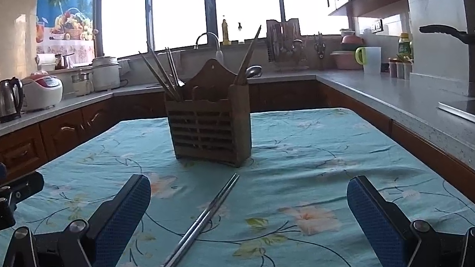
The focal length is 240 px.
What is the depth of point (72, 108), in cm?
111.7
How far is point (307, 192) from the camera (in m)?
0.292
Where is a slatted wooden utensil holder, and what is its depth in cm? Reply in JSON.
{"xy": [211, 122], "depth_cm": 39.8}
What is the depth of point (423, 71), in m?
0.718
